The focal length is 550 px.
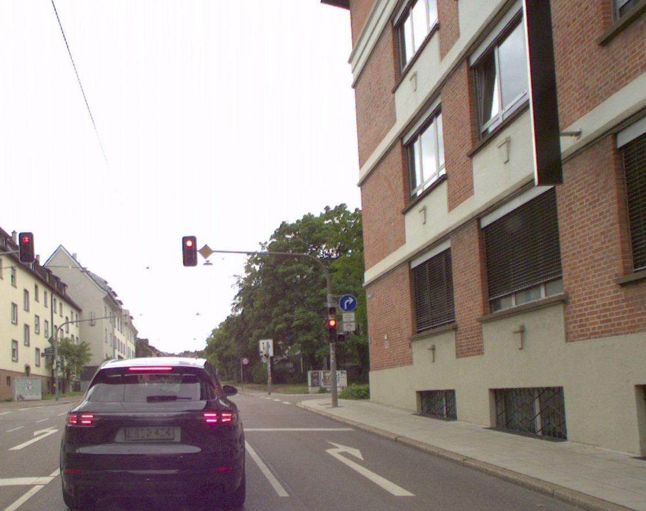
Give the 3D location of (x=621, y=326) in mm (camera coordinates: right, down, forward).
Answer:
(4251, 1169, 9547)

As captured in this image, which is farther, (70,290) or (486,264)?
(70,290)

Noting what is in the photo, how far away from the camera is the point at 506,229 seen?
509 inches

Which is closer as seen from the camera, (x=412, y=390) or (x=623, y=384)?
(x=623, y=384)

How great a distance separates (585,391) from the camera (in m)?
10.1

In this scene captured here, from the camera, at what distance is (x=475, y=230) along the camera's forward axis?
45.4 feet

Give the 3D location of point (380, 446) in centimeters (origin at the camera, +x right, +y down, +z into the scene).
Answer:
(107, 367, 1089)

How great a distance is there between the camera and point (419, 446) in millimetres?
10447

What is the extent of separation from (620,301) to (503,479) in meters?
3.45

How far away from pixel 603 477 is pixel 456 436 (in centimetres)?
397

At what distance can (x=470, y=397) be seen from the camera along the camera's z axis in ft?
44.5

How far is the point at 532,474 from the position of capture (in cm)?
763

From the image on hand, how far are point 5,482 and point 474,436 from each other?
8.43m

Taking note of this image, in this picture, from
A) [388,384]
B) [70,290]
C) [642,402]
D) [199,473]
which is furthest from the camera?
[70,290]

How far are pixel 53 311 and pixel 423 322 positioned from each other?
147ft

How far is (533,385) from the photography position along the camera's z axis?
11.4 meters

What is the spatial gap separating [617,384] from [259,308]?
36.1m

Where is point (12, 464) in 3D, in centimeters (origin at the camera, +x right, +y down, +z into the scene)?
(-496, 325, 765)

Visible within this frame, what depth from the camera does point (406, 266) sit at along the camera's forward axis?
17457 mm

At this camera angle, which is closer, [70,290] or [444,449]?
[444,449]

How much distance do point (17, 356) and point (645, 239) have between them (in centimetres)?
4087

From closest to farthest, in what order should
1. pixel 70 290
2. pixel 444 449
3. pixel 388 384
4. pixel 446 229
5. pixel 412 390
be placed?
1. pixel 444 449
2. pixel 446 229
3. pixel 412 390
4. pixel 388 384
5. pixel 70 290

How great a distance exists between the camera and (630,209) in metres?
9.77
